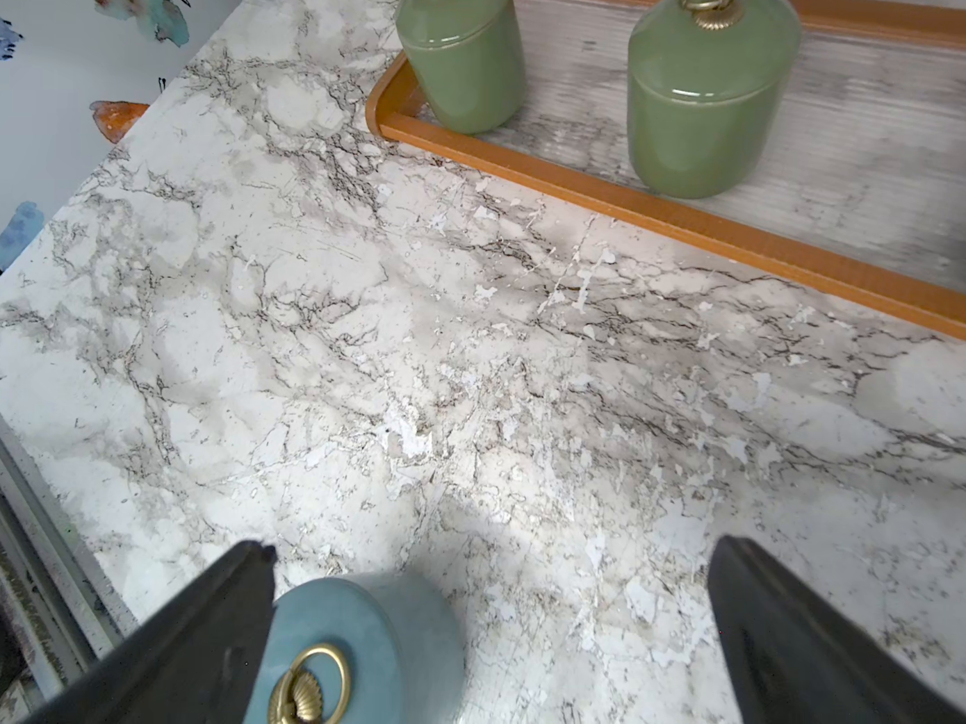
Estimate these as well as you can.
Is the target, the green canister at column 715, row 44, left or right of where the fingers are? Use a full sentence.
To bring the tool in line with the green canister at column 715, row 44, nudge it right.

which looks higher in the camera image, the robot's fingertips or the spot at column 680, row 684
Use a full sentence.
In the camera image, the robot's fingertips appear higher than the spot at column 680, row 684.

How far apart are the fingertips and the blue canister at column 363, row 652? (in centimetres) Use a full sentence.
Measured from the fingertips, the blue canister at column 363, row 652 is 10.7 centimetres away.

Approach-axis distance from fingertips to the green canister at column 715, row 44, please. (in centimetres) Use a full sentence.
Counting only the direction the gripper points, the green canister at column 715, row 44 is ahead of the jaw tips by 17.1 centimetres.

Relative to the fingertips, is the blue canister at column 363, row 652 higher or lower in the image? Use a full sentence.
The blue canister at column 363, row 652 is lower in the image.

